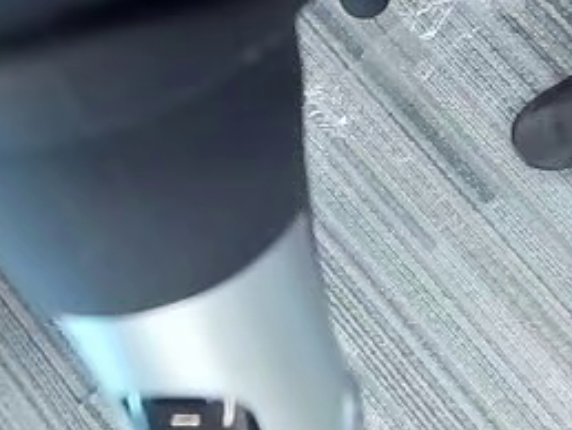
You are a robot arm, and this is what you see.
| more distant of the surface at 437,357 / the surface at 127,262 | The surface at 437,357. |
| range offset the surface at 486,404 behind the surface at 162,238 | 0.548 m. |
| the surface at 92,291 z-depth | 0.073 m. |
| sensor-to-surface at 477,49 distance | 0.561 m. |
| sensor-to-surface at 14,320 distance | 0.773 m. |
